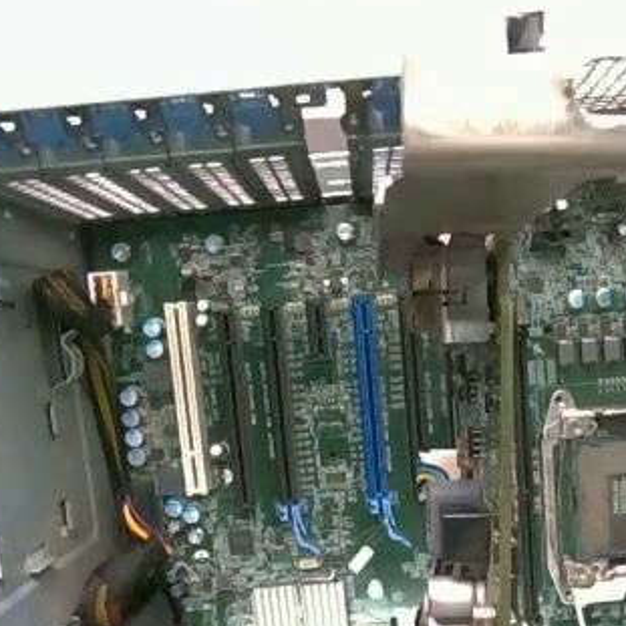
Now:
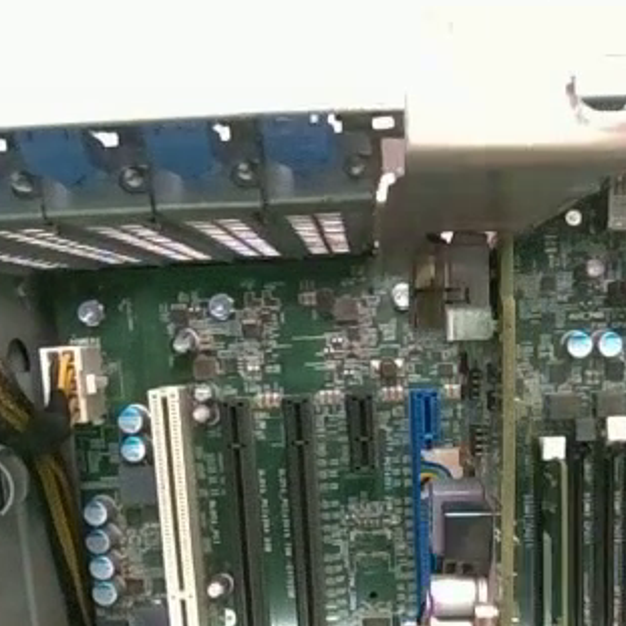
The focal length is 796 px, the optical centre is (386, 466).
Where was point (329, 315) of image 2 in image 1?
[292, 247]
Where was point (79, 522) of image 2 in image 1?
[116, 403]
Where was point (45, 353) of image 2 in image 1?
[91, 276]
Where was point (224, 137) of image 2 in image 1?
[208, 111]
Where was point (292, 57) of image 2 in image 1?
[241, 61]
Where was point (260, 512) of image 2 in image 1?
[247, 394]
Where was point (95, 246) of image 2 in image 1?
[129, 192]
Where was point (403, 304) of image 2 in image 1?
[345, 238]
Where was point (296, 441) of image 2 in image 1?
[271, 339]
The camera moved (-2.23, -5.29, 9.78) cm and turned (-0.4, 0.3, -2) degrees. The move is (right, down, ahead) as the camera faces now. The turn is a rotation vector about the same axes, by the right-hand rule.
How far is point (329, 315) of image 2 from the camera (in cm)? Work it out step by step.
In image 1: (292, 247)
Lens distortion: small
Corrected for the turn = (292, 247) rotated by (0.4, -0.3, 2) degrees = (295, 238)
Parallax in y = 238 − 315 = -77 px
Pixels from centre = 238 − 466 = -228 px
Depth = (focal length × move down − pixels from centre × move ahead) ÷ parallax = (796 × (-5.29) − (-228) × 9.78) ÷ (-77) = (-4210.84 − (-2229.84)) ÷ (-77) = -1981 ÷ (-77) = 25.7 cm
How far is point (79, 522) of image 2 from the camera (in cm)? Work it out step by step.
In image 1: (116, 403)
Lens distortion: small
Corrected for the turn = (116, 403) rotated by (0.4, -0.3, 2) degrees = (114, 388)
Parallax in y = 388 − 522 = -134 px
Pixels from centre = 388 − 466 = -78 px
Depth = (focal length × move down − pixels from centre × move ahead) ÷ parallax = (796 × (-5.29) − (-78) × 9.78) ÷ (-134) = (-4210.84 − (-762.84)) ÷ (-134) = -3448 ÷ (-134) = 25.7 cm
